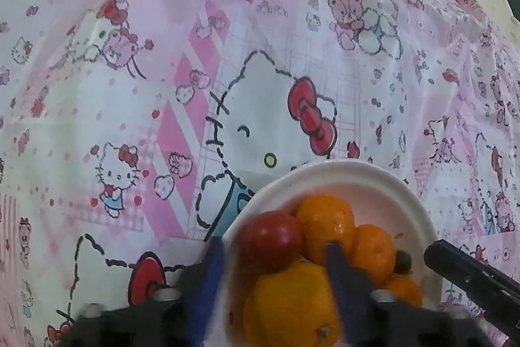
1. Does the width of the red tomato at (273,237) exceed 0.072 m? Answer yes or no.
no
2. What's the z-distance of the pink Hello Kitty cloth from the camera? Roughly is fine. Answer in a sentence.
The pink Hello Kitty cloth has a depth from the camera of 0.14 m.
